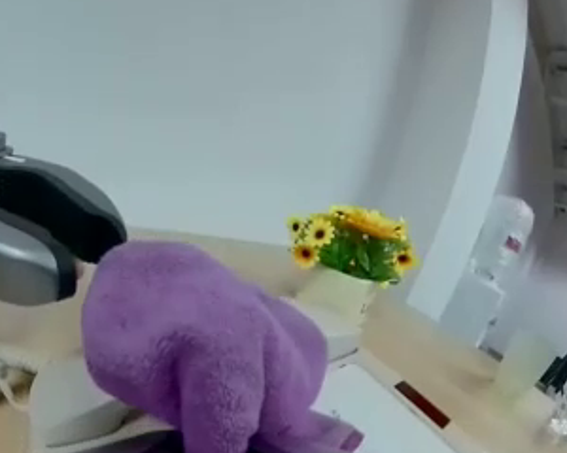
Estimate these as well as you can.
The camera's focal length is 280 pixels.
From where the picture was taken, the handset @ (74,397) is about 88 mm away.
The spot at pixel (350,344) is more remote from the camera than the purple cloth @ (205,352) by 92 mm.
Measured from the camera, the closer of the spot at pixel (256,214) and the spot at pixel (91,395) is the spot at pixel (91,395).
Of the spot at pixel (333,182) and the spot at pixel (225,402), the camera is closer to the spot at pixel (225,402).
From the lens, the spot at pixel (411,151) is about 1105 mm away.
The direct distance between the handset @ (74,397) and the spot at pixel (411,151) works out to 1224 mm.
